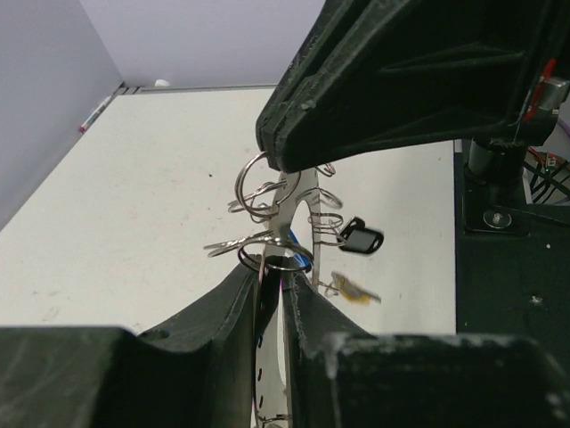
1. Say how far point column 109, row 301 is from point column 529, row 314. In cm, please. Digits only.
48.5
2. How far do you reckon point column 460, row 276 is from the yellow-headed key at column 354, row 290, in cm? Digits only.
11.6
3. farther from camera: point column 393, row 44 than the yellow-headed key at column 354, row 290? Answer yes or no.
No.
